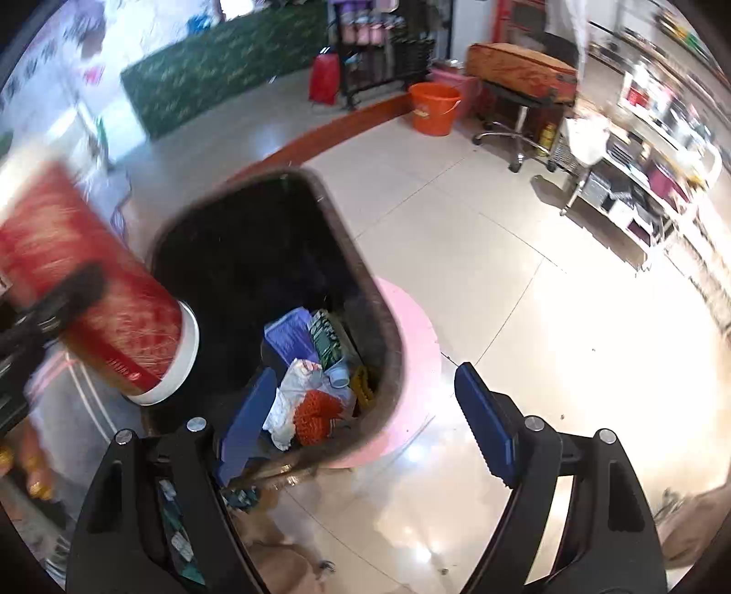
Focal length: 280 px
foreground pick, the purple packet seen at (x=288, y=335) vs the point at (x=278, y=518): purple packet seen at (x=288, y=335)
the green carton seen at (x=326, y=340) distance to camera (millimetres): 439
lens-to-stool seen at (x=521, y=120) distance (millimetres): 1128
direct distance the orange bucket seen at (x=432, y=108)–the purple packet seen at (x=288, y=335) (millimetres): 1374
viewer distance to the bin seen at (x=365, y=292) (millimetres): 193
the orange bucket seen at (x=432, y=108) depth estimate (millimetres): 1208
